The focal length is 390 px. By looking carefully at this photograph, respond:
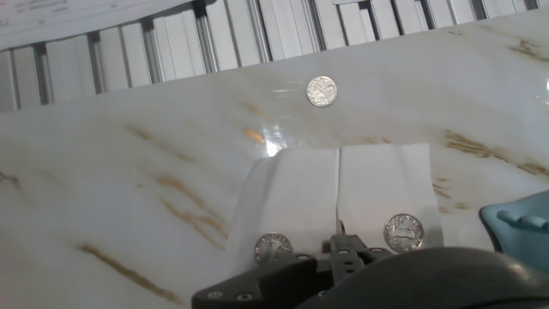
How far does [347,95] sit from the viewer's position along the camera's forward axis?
1.026 ft

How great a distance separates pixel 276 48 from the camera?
32.0 centimetres

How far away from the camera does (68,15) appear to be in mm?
322

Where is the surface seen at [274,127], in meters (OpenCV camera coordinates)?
(-0.005, -0.023, 0.309)

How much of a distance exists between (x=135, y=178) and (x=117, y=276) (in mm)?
74

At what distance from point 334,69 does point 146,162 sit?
6.59 inches

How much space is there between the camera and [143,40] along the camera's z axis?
32.1 cm

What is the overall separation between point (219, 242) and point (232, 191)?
3.9 cm

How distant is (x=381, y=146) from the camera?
258 millimetres

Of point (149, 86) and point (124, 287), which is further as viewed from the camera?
point (149, 86)

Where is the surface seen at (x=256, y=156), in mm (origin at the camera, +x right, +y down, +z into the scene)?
(-19, 1, 305)

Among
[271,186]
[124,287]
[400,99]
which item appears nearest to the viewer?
[271,186]

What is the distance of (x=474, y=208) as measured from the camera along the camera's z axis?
301 mm

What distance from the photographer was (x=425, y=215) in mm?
255

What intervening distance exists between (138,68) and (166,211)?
0.119 metres

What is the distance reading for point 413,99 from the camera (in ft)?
1.026

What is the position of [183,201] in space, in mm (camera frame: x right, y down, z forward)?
(-75, 35, 300)

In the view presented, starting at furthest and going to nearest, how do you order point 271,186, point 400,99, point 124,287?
point 400,99
point 124,287
point 271,186

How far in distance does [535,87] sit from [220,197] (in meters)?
0.268

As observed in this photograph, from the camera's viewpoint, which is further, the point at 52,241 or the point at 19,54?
the point at 19,54

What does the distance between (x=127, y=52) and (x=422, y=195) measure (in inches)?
9.98

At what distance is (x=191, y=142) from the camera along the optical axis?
307mm

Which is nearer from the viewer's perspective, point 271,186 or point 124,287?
point 271,186
